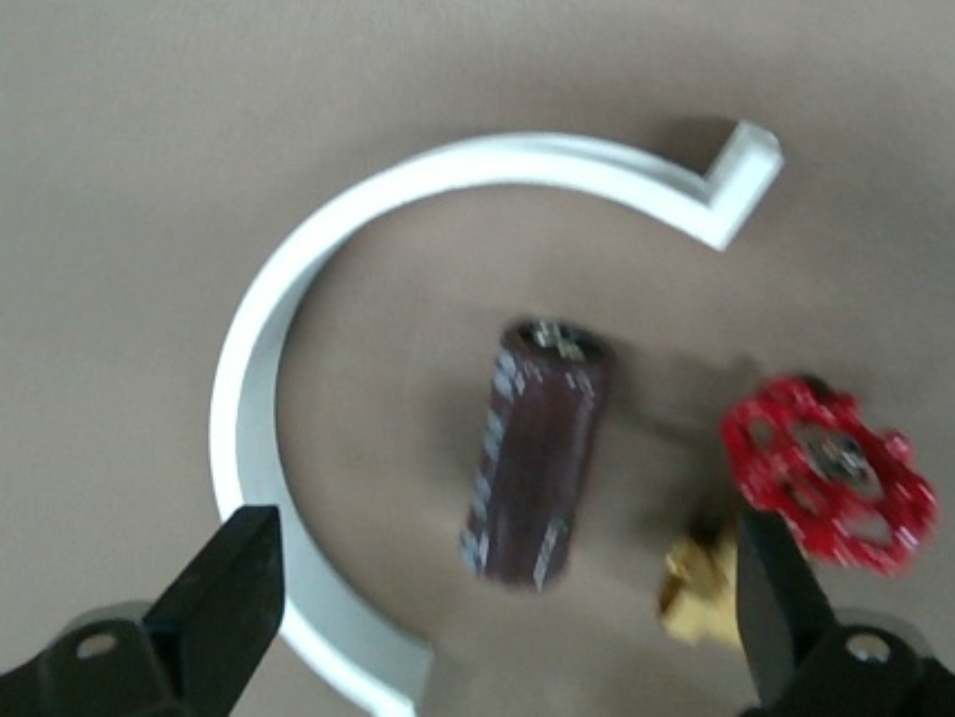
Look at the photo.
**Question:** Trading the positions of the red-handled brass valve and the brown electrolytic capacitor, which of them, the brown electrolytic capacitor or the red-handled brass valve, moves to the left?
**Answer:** the red-handled brass valve

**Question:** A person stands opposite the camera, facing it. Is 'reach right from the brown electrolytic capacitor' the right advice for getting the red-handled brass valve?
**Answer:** no

